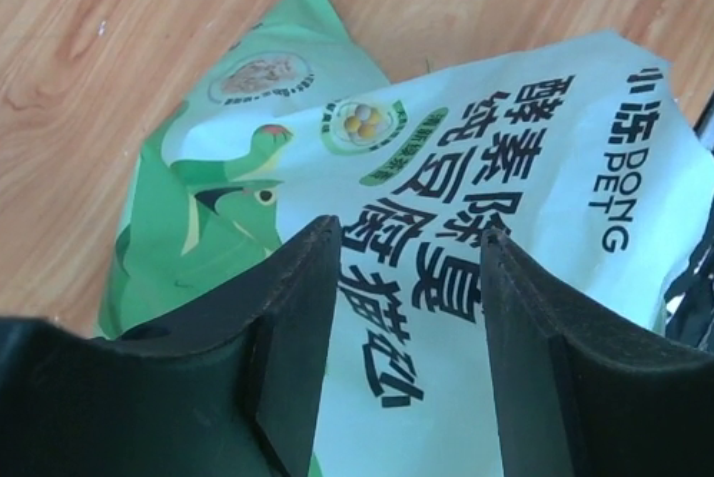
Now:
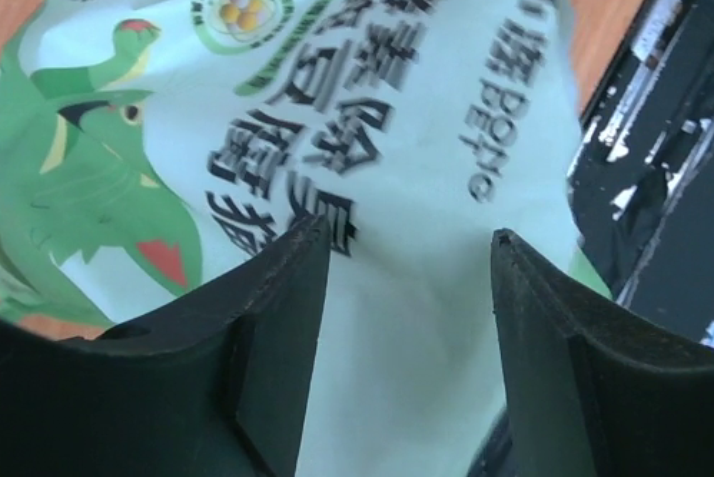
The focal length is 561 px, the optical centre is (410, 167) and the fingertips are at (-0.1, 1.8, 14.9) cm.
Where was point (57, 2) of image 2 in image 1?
[199, 103]
